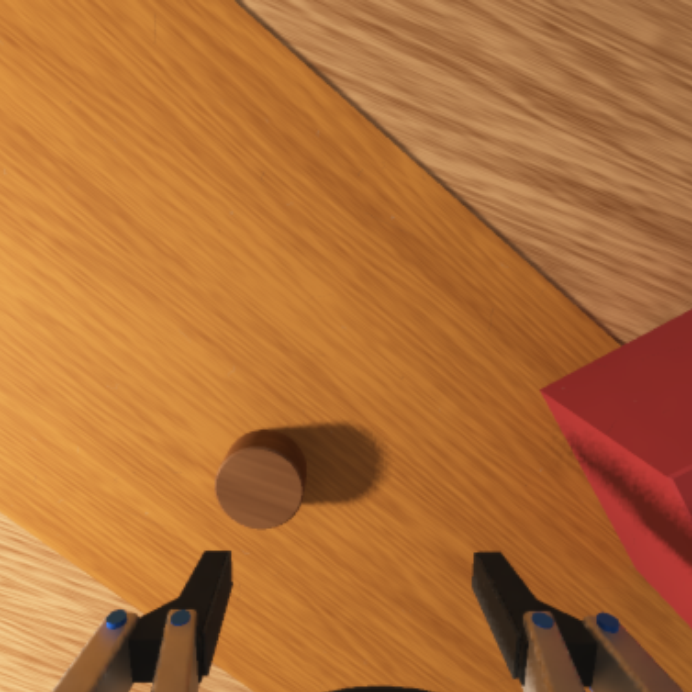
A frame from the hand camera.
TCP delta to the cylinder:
1.3 inches to the left; 0.1 inches up; 2.1 inches forward
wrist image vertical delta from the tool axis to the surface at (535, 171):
4.9 inches up
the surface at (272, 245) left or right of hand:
left
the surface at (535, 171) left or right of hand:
right
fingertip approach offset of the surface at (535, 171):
2.8 inches
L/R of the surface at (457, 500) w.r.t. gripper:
right
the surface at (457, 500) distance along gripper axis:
2.8 inches
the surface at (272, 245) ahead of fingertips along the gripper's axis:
2.9 inches
